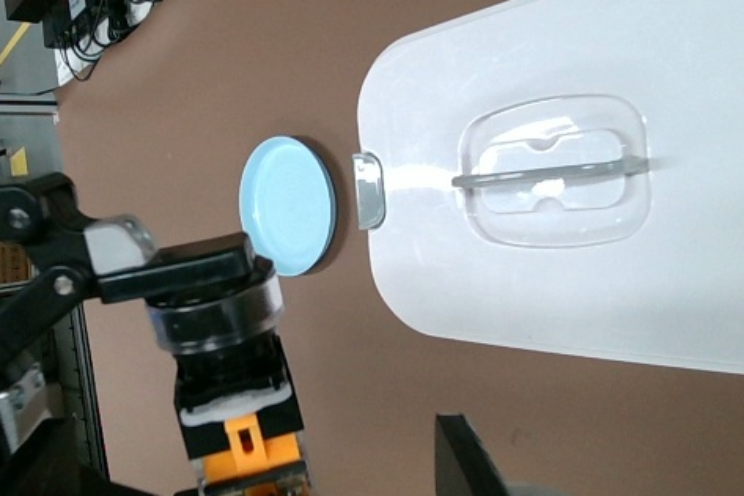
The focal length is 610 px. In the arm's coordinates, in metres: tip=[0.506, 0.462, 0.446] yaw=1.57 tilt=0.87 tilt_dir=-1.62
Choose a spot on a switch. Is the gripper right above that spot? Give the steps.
Switch: pixel (241, 411)
Going straight down, the gripper lands at: (652, 277)
Error right in the picture ≈ 0.018 m, after correcting for the viewing angle (in raw pixels, the point is left of the landing spot)
Error up in the picture ≈ 0.015 m, after correcting for the viewing angle (in raw pixels, the point is below the landing spot)
Picture right, in the arm's axes = (cos(yaw), sin(yaw)) = (cos(1.57), sin(1.57)) = (0.001, 1.000)
Picture up, in the arm's axes = (-sin(yaw), cos(yaw)) = (-1.000, 0.001)
Move = error right * picture right + error up * picture up = 0.018 * (0.001, 1.000) + 0.015 * (-1.000, 0.001) = (-0.015, 0.018) m
Target = tip + move = (0.506, 0.462) + (-0.015, 0.018) = (0.491, 0.480) m
Distance to move = sqrt((-0.015)^2 + 0.018^2) = 0.023 m
Lined up (within 0.02 m)? 0.023 >= 0.02, so no
